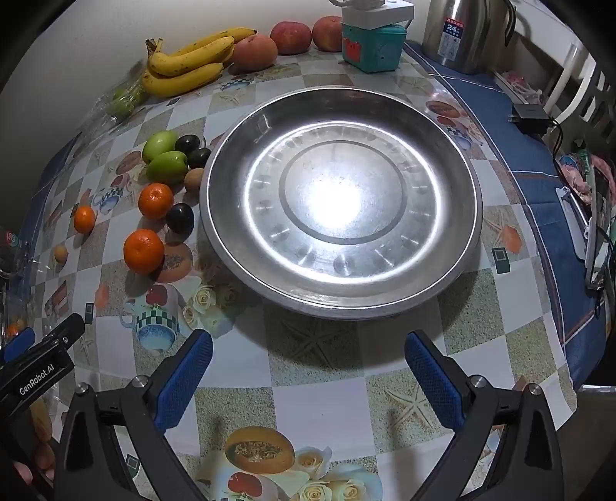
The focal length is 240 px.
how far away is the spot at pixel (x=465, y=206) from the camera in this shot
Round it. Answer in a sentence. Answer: The spot at pixel (x=465, y=206) is at a depth of 16 cm.
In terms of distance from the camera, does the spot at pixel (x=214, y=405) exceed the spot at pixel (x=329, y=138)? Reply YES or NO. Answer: NO
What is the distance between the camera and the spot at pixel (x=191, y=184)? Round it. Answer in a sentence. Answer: The spot at pixel (x=191, y=184) appears at a camera distance of 19 cm.
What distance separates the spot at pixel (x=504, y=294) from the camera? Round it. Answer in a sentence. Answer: The distance between the lens and the spot at pixel (x=504, y=294) is 16 cm.
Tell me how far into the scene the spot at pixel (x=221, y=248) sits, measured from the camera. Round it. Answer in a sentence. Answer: From where the picture was taken, the spot at pixel (x=221, y=248) is about 15 cm away.
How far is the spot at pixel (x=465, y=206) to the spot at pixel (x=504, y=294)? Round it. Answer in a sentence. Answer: A straight line from the spot at pixel (x=465, y=206) to the spot at pixel (x=504, y=294) would be 9 cm long.
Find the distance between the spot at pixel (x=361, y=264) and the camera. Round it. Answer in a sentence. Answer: The spot at pixel (x=361, y=264) lies at roughly 18 cm from the camera.
